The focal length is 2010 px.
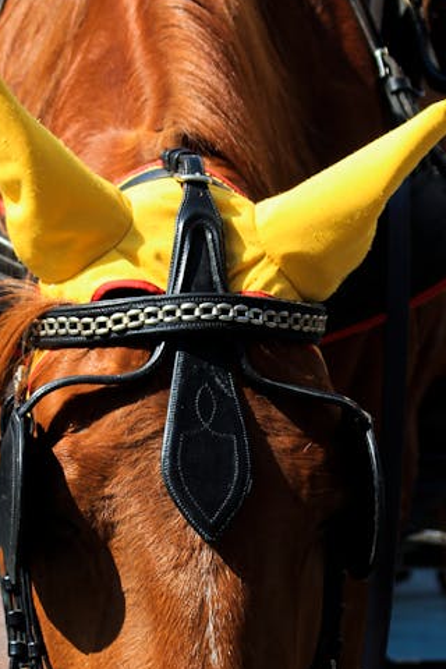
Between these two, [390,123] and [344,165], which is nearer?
[344,165]

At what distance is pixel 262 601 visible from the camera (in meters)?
2.05

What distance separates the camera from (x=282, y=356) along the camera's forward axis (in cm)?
218

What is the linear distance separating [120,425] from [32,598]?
235mm

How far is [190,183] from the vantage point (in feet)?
7.17

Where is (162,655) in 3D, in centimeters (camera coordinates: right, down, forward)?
(-6, 32, 200)

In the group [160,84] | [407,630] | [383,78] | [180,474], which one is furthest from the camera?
[407,630]

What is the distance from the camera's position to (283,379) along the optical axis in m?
2.17

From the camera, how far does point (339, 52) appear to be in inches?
119

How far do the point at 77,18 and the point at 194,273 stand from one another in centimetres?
78

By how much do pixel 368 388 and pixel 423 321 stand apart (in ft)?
0.91

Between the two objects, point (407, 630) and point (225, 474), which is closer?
point (225, 474)

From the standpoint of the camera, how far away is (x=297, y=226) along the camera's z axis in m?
2.20

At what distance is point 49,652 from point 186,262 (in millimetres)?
450

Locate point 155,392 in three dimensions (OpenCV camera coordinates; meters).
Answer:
(-0.07, 0.06, 2.12)

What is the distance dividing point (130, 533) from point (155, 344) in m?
0.21

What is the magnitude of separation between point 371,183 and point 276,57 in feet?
1.96

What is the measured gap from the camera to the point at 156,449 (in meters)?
2.07

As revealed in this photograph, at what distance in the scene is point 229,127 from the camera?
2.41 m

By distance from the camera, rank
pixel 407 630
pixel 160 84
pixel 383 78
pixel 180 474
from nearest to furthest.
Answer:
pixel 180 474 → pixel 160 84 → pixel 383 78 → pixel 407 630

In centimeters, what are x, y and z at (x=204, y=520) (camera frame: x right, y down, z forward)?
(-2, 19, 201)

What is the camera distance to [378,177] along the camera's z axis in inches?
86.9

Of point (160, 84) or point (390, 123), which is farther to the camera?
point (390, 123)
